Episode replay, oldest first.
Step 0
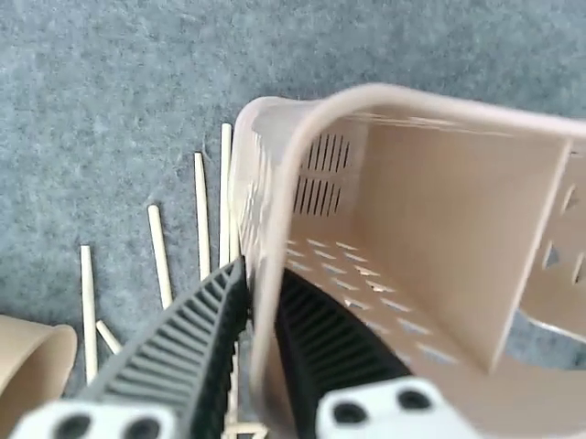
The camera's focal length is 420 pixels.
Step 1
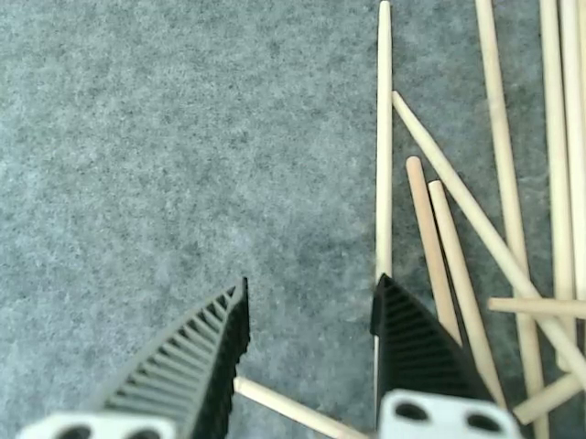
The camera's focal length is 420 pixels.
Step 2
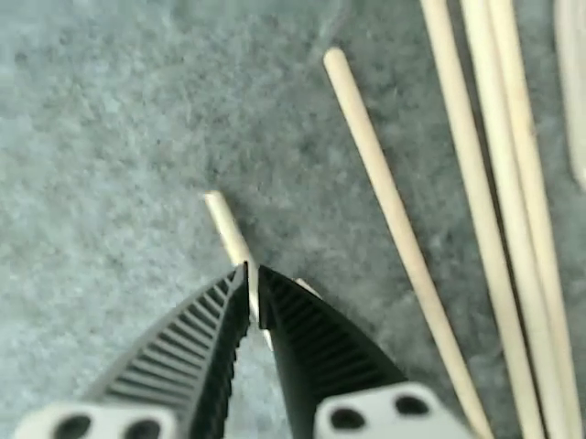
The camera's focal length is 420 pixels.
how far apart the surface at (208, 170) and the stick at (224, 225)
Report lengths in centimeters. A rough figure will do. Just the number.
2
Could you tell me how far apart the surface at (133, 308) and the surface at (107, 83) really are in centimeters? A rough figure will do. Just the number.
8
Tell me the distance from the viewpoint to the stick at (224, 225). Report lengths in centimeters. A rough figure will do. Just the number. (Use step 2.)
14
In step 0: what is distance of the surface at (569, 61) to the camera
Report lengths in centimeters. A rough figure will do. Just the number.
28
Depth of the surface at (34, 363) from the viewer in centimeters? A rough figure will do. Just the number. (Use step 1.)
17
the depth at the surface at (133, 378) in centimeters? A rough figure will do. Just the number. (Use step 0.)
8
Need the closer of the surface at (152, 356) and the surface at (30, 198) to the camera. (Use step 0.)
surface at (152, 356)
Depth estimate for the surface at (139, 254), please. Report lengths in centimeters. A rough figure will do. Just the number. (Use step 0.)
25
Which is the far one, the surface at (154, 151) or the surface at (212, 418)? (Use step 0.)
surface at (154, 151)
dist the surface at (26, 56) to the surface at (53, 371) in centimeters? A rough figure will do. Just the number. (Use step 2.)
12
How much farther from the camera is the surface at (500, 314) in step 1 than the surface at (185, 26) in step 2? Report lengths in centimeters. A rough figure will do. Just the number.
2
